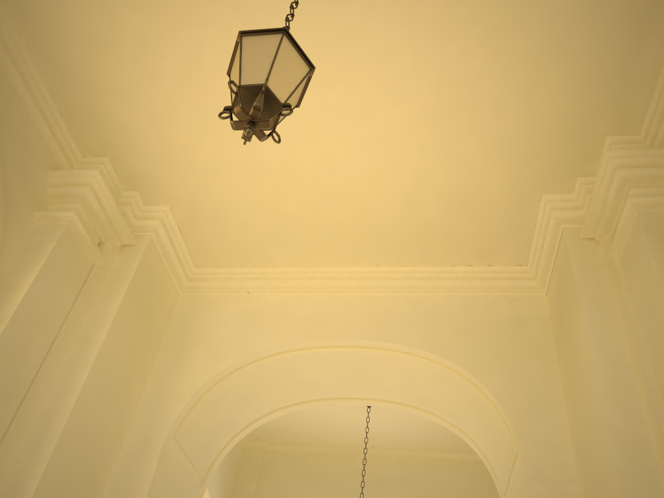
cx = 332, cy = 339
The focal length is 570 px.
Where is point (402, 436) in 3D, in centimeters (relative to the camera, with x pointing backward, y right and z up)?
(-1001, 124, -170)

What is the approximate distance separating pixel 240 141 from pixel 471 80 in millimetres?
2277

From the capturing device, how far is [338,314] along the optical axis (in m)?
6.73

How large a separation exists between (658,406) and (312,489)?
6.98 m

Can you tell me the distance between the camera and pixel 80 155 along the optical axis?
6.05 metres

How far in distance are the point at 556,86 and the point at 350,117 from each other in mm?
1829

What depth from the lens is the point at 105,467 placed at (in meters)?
5.60

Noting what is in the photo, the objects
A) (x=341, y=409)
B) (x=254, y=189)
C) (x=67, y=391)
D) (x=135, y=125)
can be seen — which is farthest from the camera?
(x=341, y=409)

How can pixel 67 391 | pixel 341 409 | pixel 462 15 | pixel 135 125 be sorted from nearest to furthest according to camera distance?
1. pixel 462 15
2. pixel 67 391
3. pixel 135 125
4. pixel 341 409

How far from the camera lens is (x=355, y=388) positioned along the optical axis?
7238mm

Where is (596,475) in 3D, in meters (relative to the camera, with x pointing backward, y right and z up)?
(-4.57, 2.13, -1.09)

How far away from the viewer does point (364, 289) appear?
270 inches

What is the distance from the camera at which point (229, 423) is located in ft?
23.2

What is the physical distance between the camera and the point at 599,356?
4748 millimetres

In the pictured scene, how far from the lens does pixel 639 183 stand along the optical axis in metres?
4.89

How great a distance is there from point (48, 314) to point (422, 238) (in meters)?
3.94

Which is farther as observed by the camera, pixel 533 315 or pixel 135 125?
pixel 533 315

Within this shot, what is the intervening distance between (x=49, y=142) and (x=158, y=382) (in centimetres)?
271

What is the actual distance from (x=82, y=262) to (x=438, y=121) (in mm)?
3769

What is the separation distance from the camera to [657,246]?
441cm

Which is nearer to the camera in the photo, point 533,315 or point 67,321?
point 67,321

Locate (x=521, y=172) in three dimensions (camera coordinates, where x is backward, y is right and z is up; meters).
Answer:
(-5.63, 1.88, 1.66)
